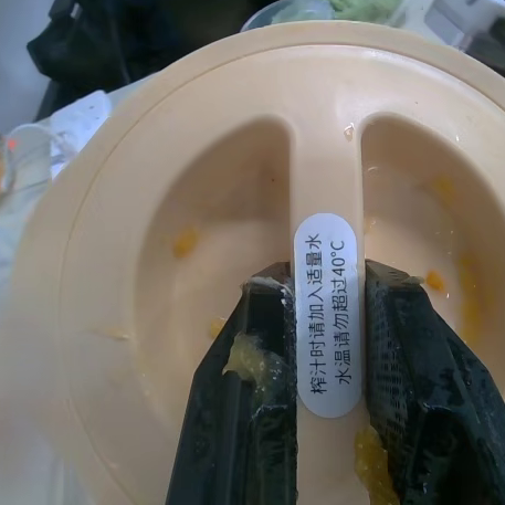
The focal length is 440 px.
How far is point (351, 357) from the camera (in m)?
0.09
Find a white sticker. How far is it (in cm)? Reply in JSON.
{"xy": [329, 382], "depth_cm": 8.6}
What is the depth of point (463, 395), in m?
0.06
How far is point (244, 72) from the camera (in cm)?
11.4
